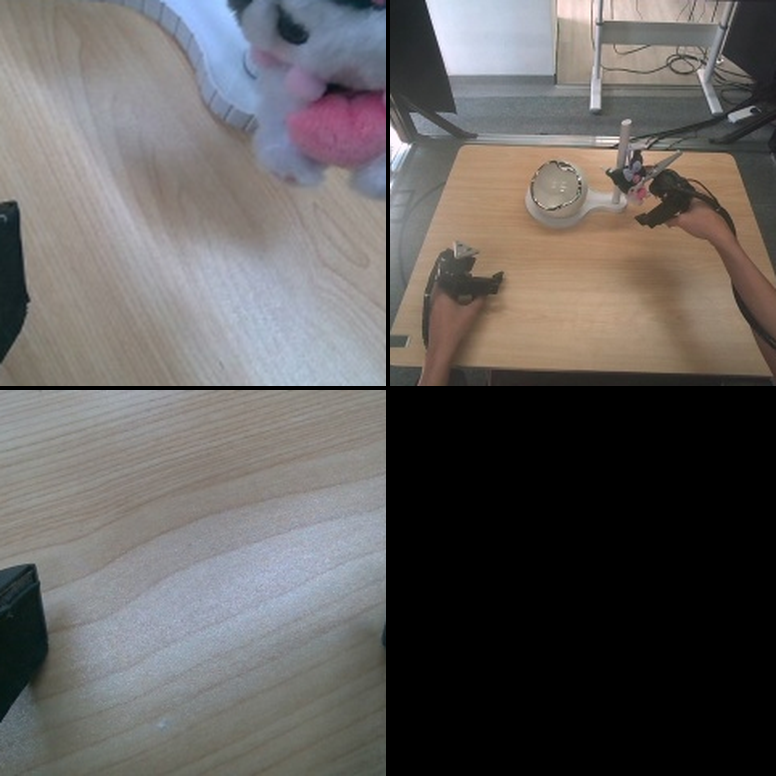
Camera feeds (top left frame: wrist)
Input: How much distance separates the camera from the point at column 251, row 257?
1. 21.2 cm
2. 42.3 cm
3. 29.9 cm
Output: 1.
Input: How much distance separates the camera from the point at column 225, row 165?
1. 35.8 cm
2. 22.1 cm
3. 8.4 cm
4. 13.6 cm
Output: 2.
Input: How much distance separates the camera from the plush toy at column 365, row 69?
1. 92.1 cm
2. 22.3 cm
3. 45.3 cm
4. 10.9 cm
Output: 4.
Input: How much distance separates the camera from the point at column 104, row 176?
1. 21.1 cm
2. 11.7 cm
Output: 1.
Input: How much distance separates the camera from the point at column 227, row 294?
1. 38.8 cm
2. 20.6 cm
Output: 2.
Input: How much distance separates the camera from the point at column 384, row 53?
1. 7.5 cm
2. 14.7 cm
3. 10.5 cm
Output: 3.
